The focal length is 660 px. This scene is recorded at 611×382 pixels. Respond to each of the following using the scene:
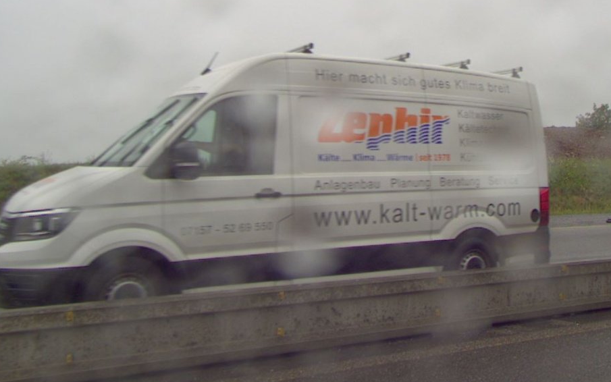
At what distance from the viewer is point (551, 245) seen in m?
7.67

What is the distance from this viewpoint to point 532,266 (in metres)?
6.35

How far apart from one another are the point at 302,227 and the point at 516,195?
2706 mm

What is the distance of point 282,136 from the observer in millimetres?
6171

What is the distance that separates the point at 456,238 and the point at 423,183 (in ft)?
2.20

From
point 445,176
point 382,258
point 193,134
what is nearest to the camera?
point 193,134

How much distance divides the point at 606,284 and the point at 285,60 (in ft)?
13.2

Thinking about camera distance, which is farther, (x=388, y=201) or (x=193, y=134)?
(x=388, y=201)

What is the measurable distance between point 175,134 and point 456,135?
2977 mm

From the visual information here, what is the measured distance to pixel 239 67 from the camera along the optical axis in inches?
236

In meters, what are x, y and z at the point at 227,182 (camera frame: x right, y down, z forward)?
(-0.69, -0.08, 6.00)

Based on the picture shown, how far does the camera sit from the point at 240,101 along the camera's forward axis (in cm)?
606

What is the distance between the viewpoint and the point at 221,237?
5.98 metres

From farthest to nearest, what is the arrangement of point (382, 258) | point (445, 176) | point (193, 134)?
point (445, 176), point (382, 258), point (193, 134)

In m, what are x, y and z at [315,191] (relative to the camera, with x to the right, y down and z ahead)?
(0.11, 0.00, 6.34)

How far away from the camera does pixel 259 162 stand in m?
6.18

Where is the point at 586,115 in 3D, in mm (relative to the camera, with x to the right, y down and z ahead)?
(3536, -918, 8071)

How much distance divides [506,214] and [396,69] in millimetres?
2037

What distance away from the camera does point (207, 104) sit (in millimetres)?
5984

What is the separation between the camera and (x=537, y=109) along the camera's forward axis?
7.61 meters

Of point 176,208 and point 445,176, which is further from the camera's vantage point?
point 445,176

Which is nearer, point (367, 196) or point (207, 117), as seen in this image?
point (207, 117)

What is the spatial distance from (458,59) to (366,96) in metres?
1.31
